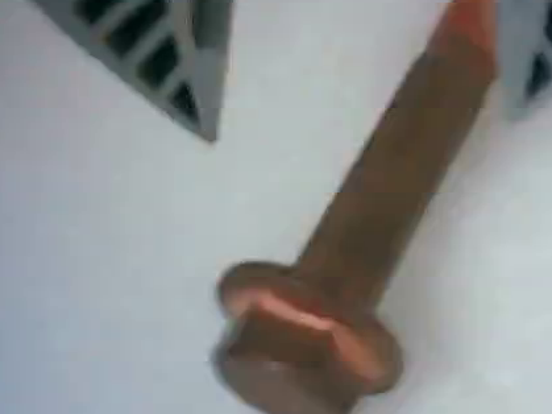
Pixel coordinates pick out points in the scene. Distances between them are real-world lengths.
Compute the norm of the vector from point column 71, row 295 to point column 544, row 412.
6.6 inches.

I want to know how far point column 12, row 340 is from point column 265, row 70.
4.1 inches.

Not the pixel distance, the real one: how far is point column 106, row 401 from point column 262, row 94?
4.1 inches.

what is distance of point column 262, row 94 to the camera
6.0 inches.

